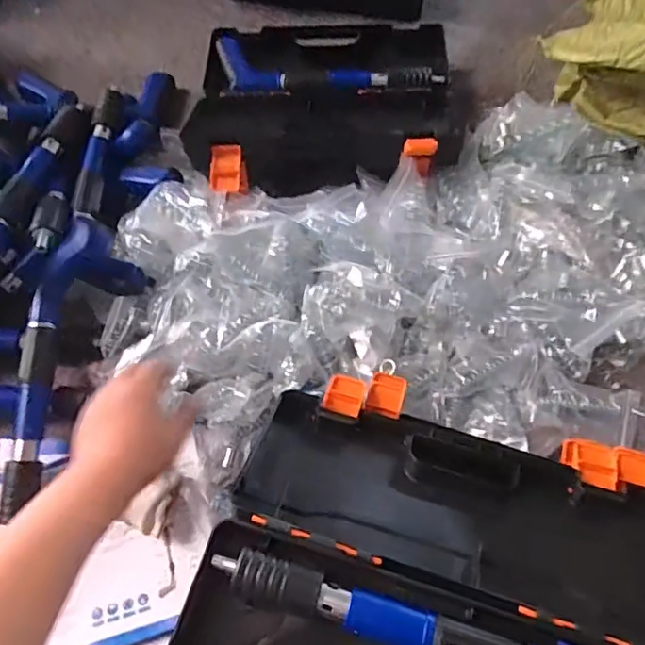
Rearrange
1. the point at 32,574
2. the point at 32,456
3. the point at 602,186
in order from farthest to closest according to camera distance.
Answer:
the point at 602,186 → the point at 32,456 → the point at 32,574

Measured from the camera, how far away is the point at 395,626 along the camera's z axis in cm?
37.5

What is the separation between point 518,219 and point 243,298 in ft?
1.073

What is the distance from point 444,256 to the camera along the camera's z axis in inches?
24.53

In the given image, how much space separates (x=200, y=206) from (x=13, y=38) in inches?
21.74

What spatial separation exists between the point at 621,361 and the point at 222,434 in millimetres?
455

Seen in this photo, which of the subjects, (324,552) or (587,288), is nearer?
(324,552)

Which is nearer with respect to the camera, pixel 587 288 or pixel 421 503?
pixel 421 503

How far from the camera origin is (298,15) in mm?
988

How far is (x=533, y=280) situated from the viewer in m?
0.629

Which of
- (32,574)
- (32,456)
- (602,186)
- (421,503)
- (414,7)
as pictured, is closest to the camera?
(32,574)

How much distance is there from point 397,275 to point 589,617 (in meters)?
0.372

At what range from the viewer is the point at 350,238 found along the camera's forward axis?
635 millimetres

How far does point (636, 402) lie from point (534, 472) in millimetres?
211

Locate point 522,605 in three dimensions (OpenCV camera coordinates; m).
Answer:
(0.136, 0.192, 0.383)

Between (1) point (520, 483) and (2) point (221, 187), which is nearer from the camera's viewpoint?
(1) point (520, 483)

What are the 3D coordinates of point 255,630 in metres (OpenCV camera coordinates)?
(-0.047, 0.217, 0.398)

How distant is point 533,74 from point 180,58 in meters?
0.572

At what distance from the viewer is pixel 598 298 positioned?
0.607m

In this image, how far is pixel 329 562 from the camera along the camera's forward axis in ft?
1.290

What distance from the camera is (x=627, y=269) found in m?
0.661

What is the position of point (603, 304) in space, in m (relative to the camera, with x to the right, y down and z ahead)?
(0.299, -0.020, 0.602)

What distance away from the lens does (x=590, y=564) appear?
42.2 centimetres
